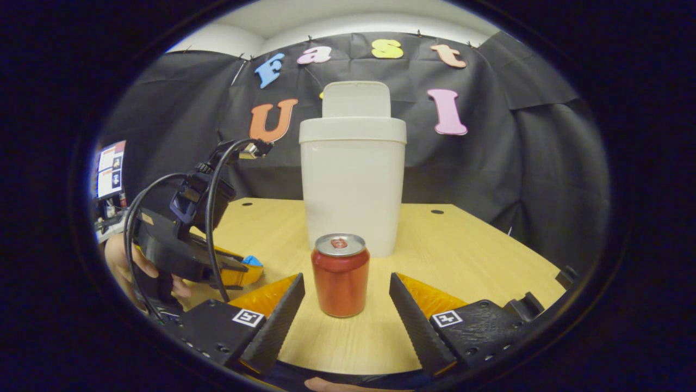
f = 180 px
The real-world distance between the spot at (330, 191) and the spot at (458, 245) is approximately 13 inches.
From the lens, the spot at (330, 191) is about 12 inches away.
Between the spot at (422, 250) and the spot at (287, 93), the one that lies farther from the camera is the spot at (287, 93).
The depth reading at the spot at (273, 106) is 32 inches.
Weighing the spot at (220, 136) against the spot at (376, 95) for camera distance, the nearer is the spot at (376, 95).
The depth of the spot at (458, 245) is 14 inches.
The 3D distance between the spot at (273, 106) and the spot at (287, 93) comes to 5 inches.
